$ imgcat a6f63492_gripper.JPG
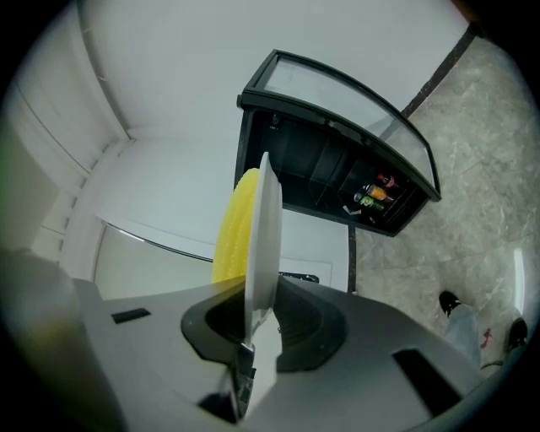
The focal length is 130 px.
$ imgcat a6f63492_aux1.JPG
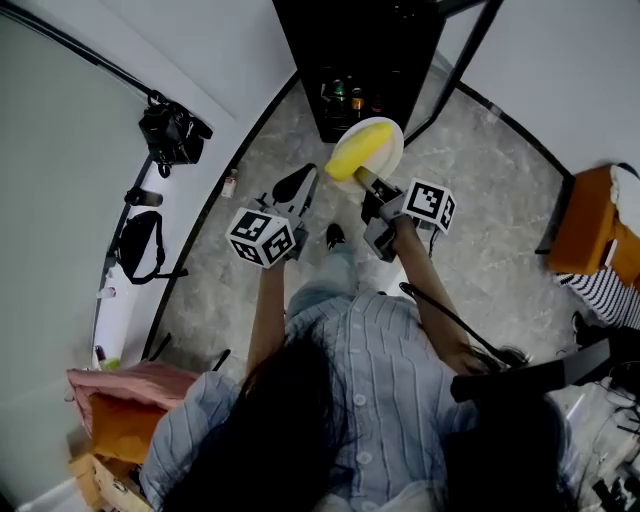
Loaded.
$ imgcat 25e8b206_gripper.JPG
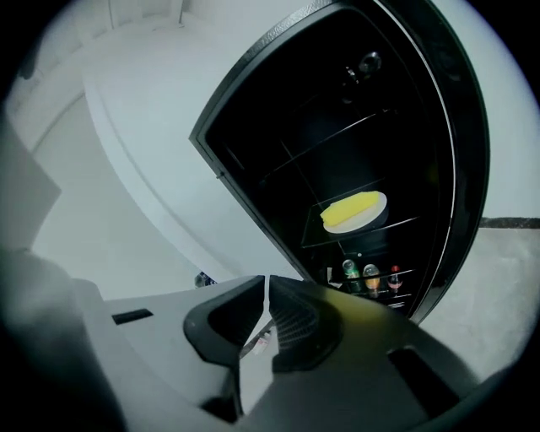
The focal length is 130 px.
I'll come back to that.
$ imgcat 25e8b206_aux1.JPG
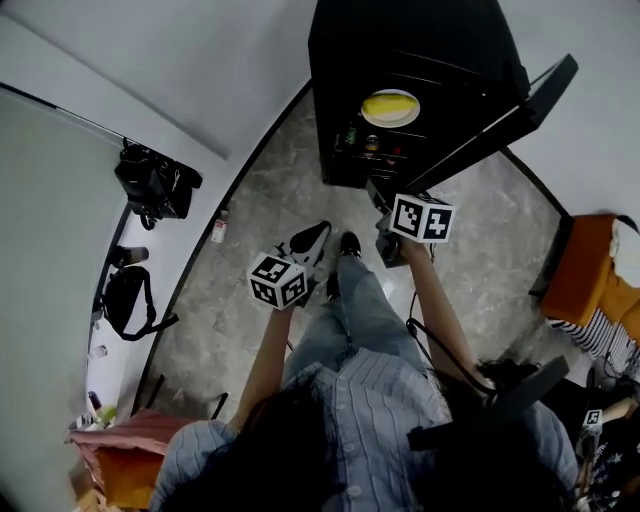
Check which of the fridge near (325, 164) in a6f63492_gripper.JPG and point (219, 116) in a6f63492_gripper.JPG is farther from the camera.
point (219, 116) in a6f63492_gripper.JPG
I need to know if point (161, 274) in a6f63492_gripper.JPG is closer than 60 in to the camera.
yes
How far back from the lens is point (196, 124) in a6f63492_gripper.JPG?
36.7 in
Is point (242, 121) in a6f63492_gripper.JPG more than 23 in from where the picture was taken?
no
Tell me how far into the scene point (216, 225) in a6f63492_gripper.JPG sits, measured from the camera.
34.3 in
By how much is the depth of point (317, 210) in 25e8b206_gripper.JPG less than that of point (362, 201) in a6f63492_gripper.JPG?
8.4 in
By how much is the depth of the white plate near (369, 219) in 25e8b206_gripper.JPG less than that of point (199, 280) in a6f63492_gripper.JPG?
26.2 in
